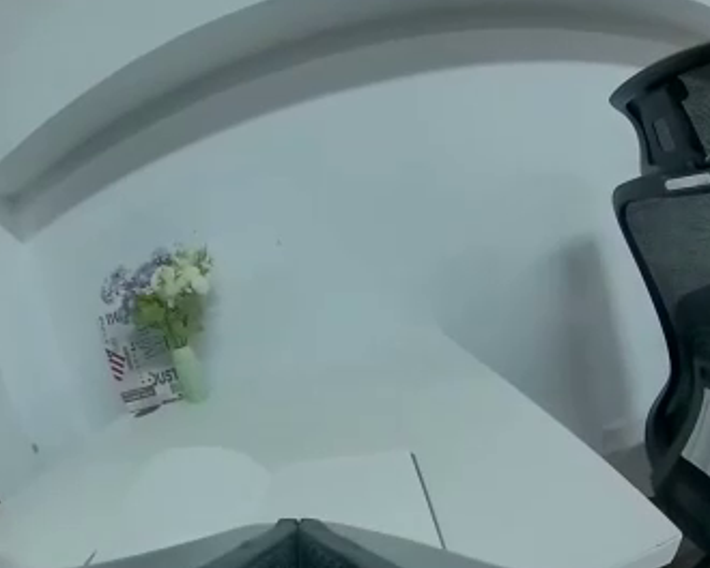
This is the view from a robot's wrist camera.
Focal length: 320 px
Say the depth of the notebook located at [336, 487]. About 25.3 cm.
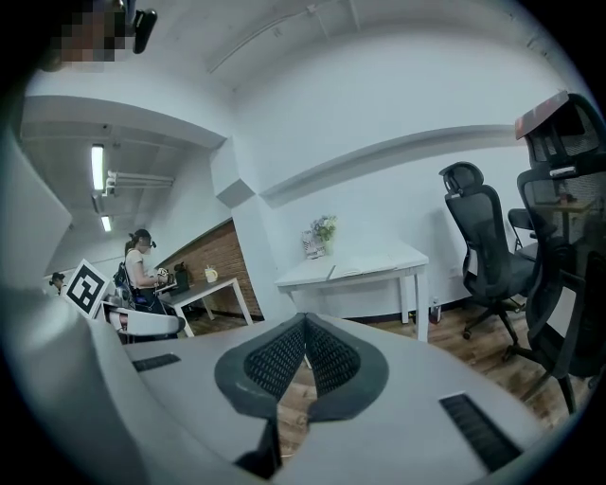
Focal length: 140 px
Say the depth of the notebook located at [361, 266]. About 64.1 cm.
